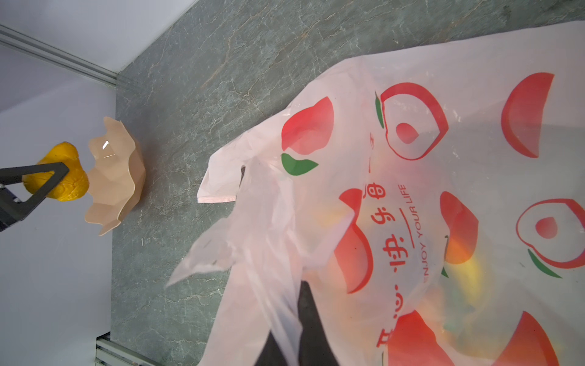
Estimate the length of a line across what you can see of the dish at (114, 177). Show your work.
Physical size ≈ 22.8 cm
Edges: (113, 228), (119, 121)
Apparent size = √((119 - 113)² + (228 - 121)²) = 107 px
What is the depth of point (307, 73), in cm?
29.2
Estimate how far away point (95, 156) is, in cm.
52.0
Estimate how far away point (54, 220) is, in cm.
51.7
